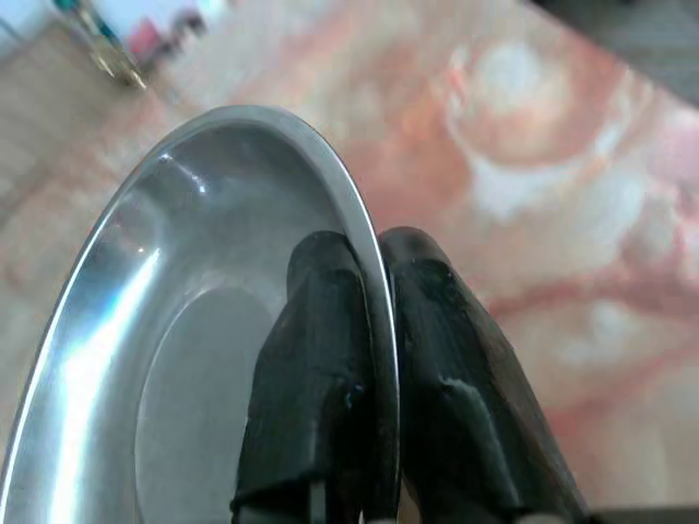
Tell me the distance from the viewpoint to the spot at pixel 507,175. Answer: From the lens, the spot at pixel 507,175 is about 17.3 centimetres away.
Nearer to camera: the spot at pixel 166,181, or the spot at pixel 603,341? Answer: Between the spot at pixel 166,181 and the spot at pixel 603,341, the one closer to the camera is the spot at pixel 603,341.
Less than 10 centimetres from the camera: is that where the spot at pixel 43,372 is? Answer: no
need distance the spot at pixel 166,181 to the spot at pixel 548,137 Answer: The spot at pixel 548,137 lies at a distance from the spot at pixel 166,181 of about 14.9 centimetres.
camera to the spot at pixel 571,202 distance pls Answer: The spot at pixel 571,202 is at a depth of 15.7 centimetres.
